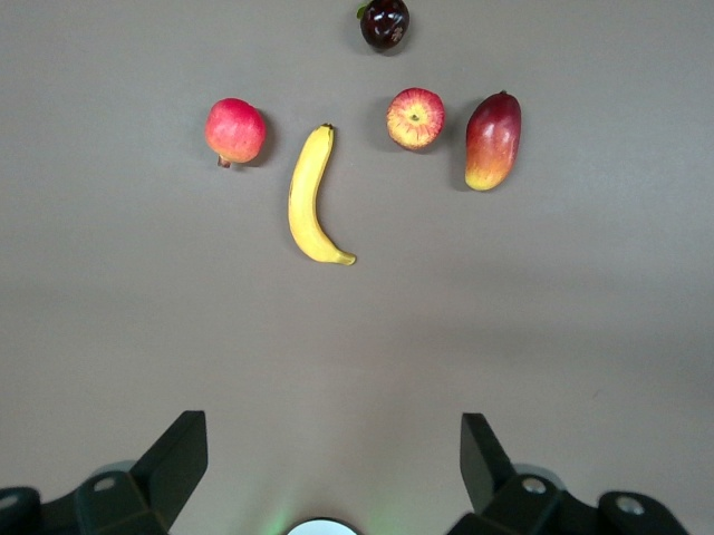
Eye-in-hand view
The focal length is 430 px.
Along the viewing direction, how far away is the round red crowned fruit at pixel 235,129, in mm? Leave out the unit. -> 535
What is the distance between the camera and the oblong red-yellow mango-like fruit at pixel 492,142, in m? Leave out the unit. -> 0.531
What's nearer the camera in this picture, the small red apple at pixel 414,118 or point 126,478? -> point 126,478
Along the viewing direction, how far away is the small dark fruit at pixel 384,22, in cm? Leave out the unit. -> 52.2
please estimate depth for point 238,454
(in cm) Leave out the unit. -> 68.5
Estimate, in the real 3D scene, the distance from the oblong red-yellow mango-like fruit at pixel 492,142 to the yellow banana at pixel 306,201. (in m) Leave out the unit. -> 0.248
